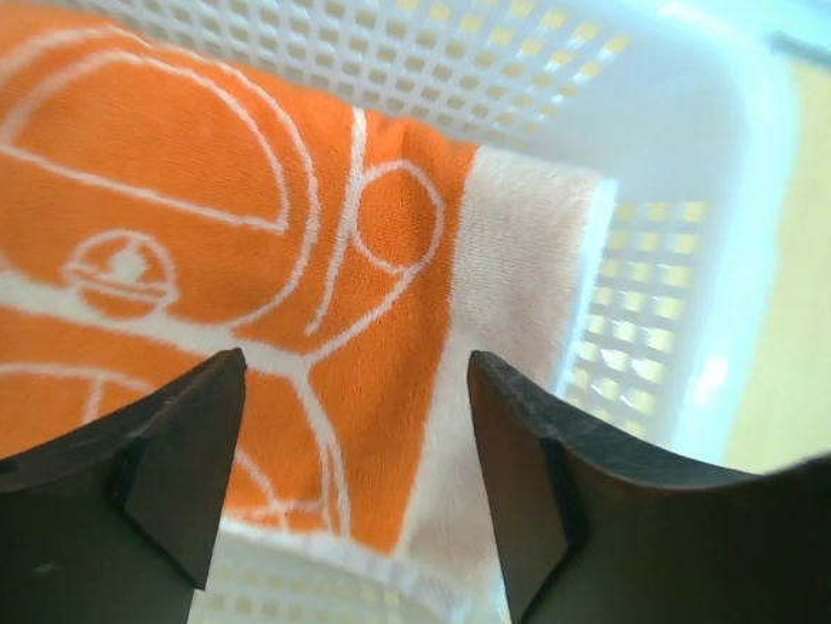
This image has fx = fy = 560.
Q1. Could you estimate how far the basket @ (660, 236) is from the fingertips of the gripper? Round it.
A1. The distance separating the basket @ (660, 236) from the fingertips is 11 centimetres.

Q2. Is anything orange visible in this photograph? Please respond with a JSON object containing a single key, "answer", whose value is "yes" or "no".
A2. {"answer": "yes"}

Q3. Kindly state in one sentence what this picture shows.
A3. An orange cloth with white line patterns and a plain white end lies inside a pale, perforated plastic basket, with two dark gripper fingers extending into view from the lower corners.

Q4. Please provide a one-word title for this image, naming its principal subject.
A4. Towel

